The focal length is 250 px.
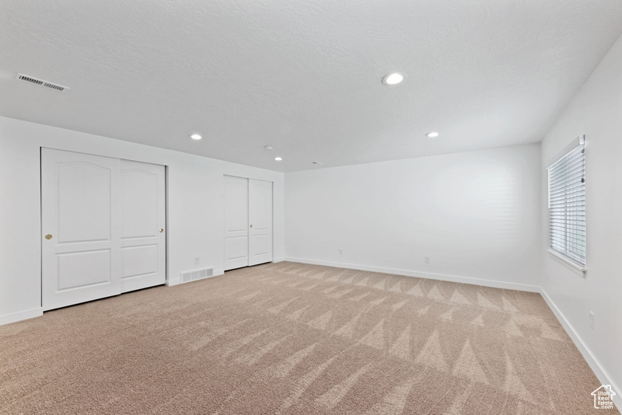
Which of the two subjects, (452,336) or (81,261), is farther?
(81,261)

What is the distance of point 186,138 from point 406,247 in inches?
178

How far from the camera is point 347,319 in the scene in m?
3.06

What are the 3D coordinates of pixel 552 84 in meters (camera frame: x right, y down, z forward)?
(2.08, -1.06, 2.18)

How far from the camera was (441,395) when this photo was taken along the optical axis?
1.78 metres

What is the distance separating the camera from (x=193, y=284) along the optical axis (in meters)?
4.58

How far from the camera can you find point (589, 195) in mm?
2143

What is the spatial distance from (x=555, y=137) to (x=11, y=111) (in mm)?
6387

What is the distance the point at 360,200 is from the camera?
582cm

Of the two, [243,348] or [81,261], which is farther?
[81,261]

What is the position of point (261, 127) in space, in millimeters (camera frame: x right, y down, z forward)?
(-645, -1042, 3309)

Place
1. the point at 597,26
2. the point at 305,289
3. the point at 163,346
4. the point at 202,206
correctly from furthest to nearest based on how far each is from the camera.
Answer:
1. the point at 202,206
2. the point at 305,289
3. the point at 163,346
4. the point at 597,26

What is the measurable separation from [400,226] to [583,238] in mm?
3016

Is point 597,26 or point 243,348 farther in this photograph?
point 243,348

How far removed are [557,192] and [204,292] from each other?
5177 millimetres

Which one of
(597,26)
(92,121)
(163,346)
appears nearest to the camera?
(597,26)

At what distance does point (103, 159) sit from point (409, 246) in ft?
18.2

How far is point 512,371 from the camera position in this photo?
205 cm

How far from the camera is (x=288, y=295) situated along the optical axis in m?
3.92

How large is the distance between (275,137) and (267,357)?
278 cm

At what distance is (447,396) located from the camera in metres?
1.76

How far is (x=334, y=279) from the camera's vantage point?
493 centimetres

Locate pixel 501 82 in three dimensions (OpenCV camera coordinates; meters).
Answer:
(1.61, -1.06, 2.14)
